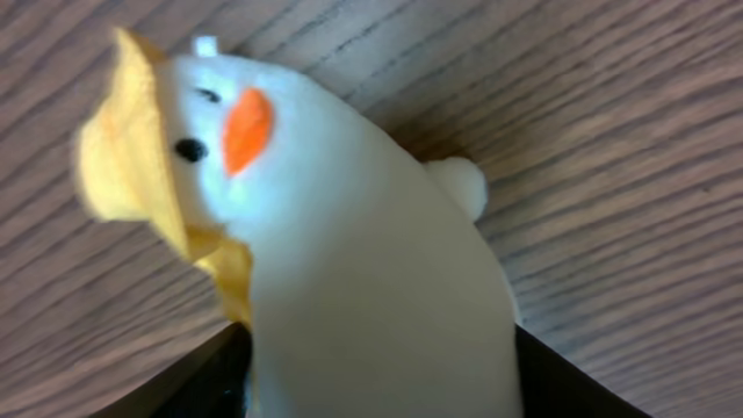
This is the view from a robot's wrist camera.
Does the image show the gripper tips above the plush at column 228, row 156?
no
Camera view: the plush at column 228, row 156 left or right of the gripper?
left
